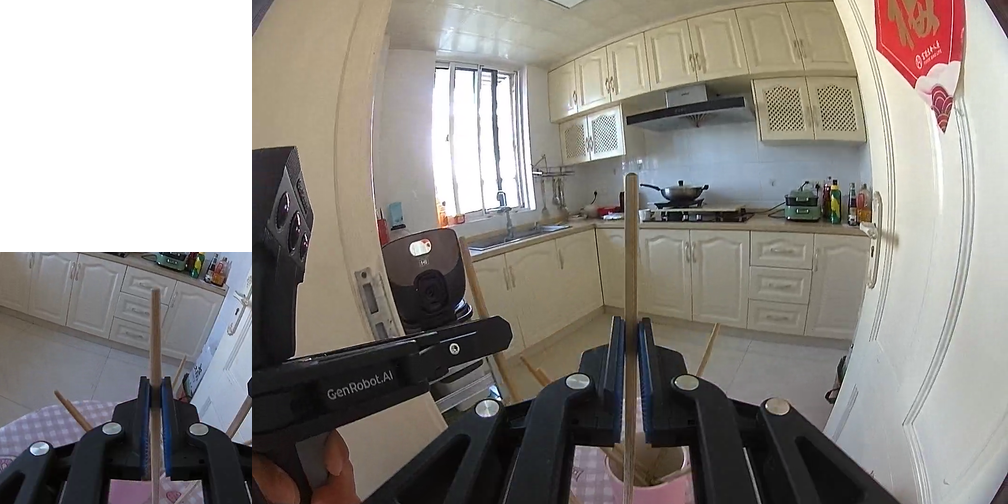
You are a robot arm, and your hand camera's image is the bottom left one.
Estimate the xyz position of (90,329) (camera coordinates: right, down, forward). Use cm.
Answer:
(-31.0, -40.9, 197.8)

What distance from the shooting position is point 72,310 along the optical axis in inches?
74.63

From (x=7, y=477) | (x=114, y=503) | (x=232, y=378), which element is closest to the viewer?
(x=7, y=477)

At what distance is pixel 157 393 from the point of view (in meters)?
0.119

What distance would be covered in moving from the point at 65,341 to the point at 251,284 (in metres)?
1.572

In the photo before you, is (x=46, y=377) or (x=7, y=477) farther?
(x=46, y=377)

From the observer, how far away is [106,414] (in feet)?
1.595

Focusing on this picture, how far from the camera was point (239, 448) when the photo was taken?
7.4 centimetres

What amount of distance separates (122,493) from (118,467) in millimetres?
268

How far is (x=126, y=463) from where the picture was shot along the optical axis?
0.243ft

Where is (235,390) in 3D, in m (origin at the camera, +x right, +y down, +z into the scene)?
(0.377, 0.058, 0.756)

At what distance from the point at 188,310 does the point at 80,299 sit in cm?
88.4

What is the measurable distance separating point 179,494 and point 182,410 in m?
0.339

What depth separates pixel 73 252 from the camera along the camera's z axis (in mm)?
1596

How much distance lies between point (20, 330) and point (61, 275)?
597mm

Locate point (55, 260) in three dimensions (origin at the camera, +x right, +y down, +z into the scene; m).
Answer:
(-0.600, -0.904, 1.647)

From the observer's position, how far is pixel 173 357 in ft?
6.658

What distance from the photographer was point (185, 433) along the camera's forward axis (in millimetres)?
82

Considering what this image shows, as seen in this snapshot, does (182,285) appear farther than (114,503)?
Yes

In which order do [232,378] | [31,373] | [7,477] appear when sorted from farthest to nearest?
[31,373] → [232,378] → [7,477]

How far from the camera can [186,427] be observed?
8.6 centimetres

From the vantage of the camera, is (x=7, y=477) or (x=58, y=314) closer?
(x=7, y=477)

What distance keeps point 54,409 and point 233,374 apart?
25.17 inches
